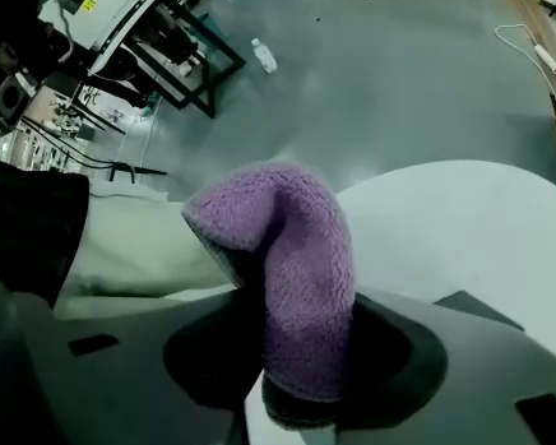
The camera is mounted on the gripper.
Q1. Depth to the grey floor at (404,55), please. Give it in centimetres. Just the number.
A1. 64.7

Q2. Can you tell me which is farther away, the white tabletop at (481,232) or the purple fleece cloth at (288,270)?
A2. white tabletop

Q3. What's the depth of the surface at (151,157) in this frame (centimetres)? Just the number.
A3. 147.6

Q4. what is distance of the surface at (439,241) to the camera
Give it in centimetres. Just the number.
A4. 12.6

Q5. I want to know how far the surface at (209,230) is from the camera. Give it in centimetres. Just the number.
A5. 7.0

